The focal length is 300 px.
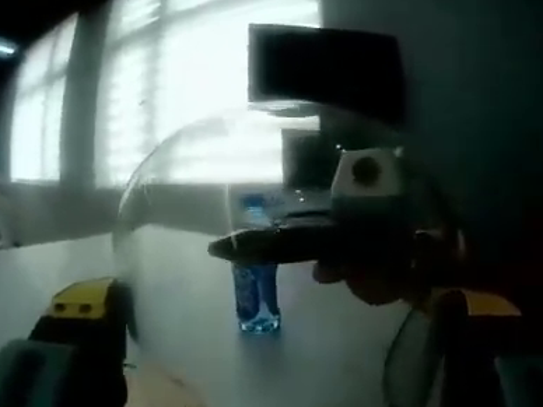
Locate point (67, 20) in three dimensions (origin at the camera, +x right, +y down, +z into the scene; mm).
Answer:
(-2325, -1919, 2245)

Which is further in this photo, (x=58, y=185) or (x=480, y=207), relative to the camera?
(x=58, y=185)

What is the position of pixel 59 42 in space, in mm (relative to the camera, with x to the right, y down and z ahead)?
(-2402, -1663, 2301)

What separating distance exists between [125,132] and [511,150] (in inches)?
90.56

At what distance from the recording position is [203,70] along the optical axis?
5.303 ft

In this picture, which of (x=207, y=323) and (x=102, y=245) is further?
(x=102, y=245)

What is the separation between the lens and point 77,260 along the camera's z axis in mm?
728

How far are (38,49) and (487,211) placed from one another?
4.615 meters

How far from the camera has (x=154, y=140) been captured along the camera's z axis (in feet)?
5.879

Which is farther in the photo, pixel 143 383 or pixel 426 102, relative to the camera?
pixel 426 102

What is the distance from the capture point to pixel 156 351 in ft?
1.165

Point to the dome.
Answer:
(248,202)

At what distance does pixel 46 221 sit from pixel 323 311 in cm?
304.3

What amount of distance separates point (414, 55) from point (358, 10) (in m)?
0.391

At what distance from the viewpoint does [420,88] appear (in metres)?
1.094

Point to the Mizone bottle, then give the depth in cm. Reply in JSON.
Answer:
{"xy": [256, 283], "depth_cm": 41.8}

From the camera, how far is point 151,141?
1800mm

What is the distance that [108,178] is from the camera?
199.3 centimetres

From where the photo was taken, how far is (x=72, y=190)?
7.228 ft
